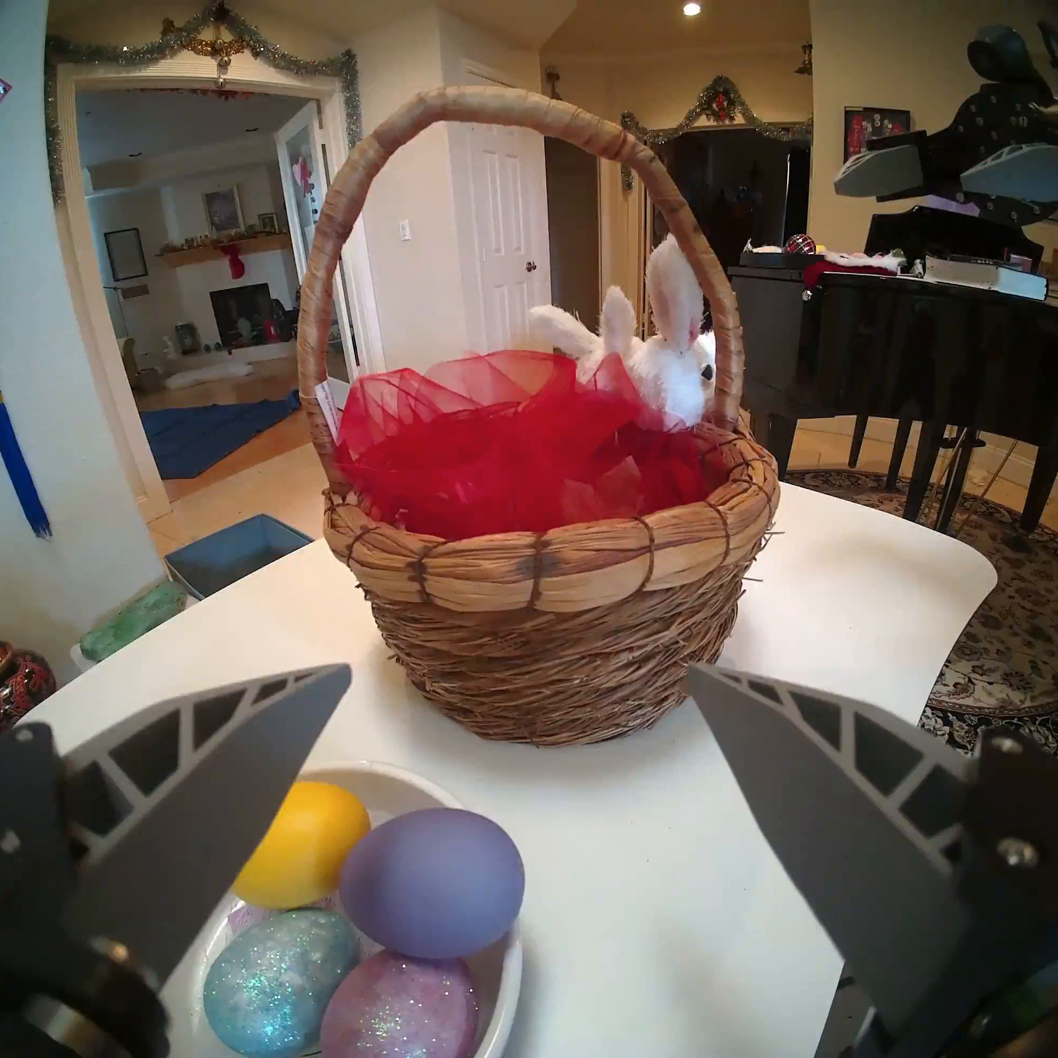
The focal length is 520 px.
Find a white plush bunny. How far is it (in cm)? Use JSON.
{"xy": [671, 369], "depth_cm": 29.3}
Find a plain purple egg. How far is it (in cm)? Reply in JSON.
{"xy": [434, 879], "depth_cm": 12.7}
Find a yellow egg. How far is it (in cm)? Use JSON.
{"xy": [320, 820], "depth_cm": 15.9}
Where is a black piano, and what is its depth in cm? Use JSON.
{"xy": [823, 358], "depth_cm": 109.0}
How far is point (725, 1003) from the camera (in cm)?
15.1
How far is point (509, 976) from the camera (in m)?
0.129
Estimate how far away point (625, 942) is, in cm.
17.7
